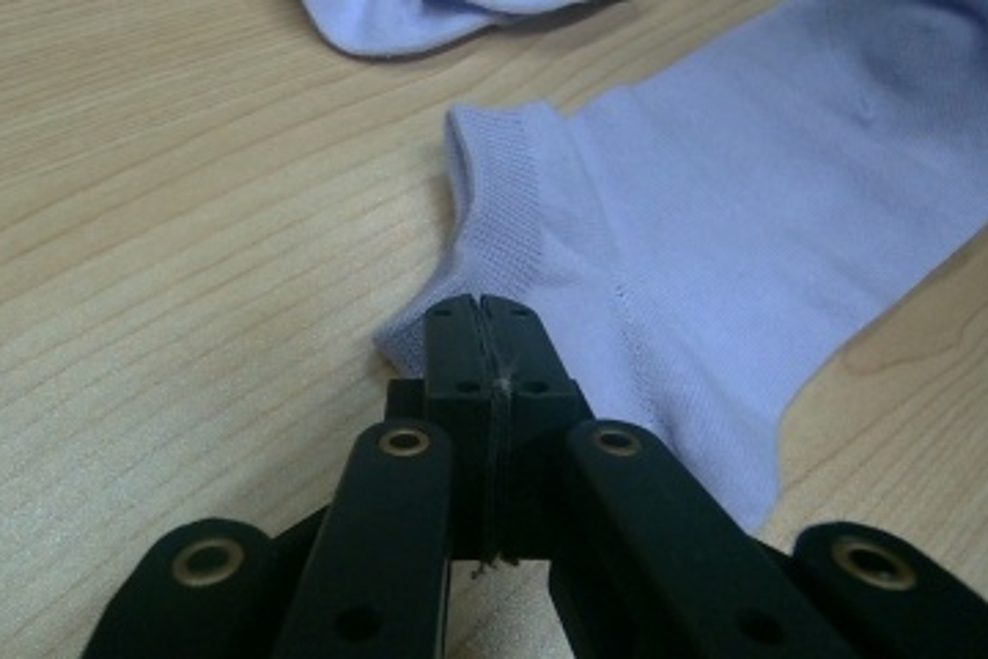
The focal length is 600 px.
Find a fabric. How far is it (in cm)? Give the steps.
Pixel: (712, 218)
Edges: (523, 107), (915, 285)
Size in the image = sqrt((915 - 523)^2 + (285 - 107)^2) = 431 px
True size ≈ 10.2 cm
Depth = focal length * true size / size in the image = 600 * 10.2 / 431 = 14.2 cm
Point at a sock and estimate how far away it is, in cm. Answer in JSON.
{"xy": [377, 28], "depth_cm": 15.2}
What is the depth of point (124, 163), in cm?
12.7
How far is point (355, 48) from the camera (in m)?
0.150
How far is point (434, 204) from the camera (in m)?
0.133
